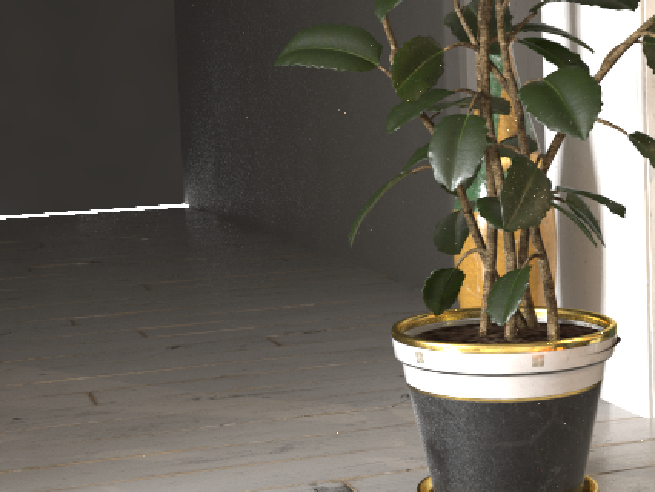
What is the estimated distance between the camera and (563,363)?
203 cm

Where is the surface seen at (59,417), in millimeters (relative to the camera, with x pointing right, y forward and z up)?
(-579, 2946, -369)

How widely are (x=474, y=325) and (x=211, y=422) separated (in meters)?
0.75

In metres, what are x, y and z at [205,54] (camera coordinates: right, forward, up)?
(-0.69, 7.60, 1.07)

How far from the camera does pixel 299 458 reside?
99.7 inches

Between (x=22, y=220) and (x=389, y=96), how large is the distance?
3697mm

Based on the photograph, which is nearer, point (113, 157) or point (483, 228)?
point (483, 228)

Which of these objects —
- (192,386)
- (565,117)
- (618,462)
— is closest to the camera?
(565,117)

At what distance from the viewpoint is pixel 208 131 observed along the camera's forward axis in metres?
7.67

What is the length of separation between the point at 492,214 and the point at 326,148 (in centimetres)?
346

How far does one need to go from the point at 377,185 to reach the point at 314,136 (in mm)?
795

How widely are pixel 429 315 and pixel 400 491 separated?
300mm

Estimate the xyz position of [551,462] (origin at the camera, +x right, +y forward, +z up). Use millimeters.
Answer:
(340, 2080, -328)

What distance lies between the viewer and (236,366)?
341 centimetres

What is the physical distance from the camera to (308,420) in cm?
283

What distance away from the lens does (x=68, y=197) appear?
8322 millimetres

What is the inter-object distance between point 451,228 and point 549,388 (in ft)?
1.37

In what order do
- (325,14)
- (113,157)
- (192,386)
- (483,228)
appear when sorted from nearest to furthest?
(483,228) < (192,386) < (325,14) < (113,157)

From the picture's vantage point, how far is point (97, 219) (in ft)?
25.4

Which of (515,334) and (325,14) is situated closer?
(515,334)

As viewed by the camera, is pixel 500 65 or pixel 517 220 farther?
pixel 500 65

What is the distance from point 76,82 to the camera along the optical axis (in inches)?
325

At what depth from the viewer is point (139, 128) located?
8404 mm
